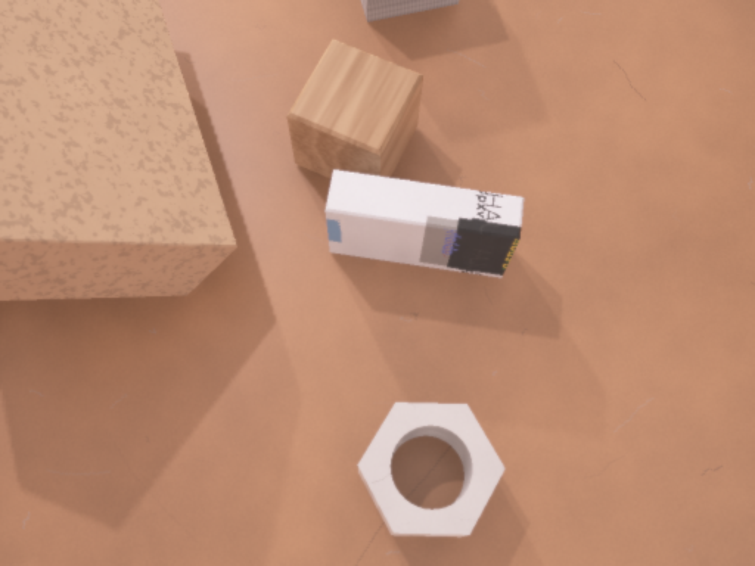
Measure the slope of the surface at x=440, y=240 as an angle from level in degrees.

90°

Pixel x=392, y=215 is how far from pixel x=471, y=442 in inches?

2.9 inches

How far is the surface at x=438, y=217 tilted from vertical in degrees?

88°

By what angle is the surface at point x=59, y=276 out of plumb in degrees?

0°

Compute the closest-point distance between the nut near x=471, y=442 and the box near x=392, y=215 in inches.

2.0 inches

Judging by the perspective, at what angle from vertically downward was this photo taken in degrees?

20°

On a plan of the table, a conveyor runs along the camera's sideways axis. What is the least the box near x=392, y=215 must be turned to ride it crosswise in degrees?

84°

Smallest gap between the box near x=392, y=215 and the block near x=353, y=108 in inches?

0.3 inches

